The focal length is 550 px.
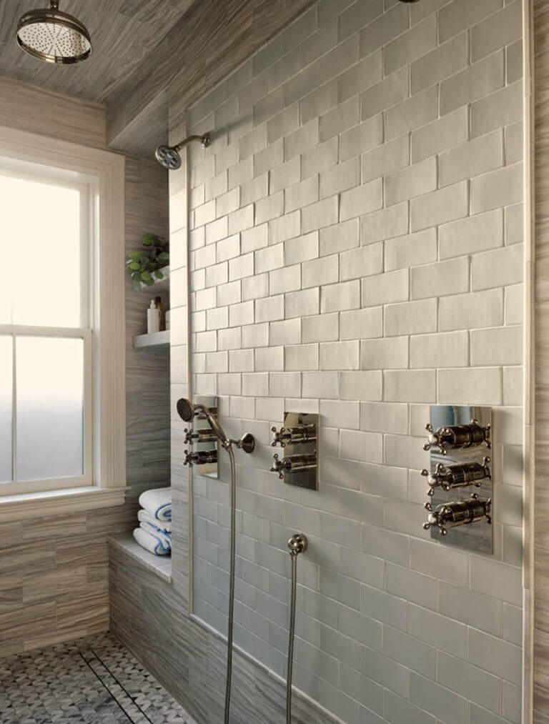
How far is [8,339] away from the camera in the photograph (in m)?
2.53

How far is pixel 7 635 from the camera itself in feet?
7.95

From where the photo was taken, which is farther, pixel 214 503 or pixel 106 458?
pixel 106 458

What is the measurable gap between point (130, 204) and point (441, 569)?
2318mm

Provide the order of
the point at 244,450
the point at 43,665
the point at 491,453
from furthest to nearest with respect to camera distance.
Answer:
1. the point at 43,665
2. the point at 244,450
3. the point at 491,453

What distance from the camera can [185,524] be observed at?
2.04 meters

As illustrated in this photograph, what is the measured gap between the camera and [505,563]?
1.03 m

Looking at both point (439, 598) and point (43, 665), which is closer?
point (439, 598)

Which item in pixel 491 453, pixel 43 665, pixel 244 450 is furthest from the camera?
pixel 43 665

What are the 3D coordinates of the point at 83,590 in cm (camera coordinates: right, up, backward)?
(-91, -109, -263)

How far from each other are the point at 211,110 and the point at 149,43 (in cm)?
55

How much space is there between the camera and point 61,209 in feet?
8.90

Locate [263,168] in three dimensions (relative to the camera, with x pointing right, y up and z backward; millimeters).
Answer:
(-34, 586, -1668)

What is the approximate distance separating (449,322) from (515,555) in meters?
0.46

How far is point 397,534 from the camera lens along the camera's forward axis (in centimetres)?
125

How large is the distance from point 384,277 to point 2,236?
2014 millimetres

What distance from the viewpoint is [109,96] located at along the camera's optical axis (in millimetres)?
2625

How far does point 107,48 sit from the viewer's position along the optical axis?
2.22 meters

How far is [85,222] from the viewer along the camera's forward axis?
2.77m

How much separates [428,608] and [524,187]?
87cm

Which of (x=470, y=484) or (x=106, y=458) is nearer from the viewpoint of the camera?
(x=470, y=484)

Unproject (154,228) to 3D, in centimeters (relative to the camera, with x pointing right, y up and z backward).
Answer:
(-63, 69, -287)

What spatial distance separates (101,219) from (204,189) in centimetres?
95
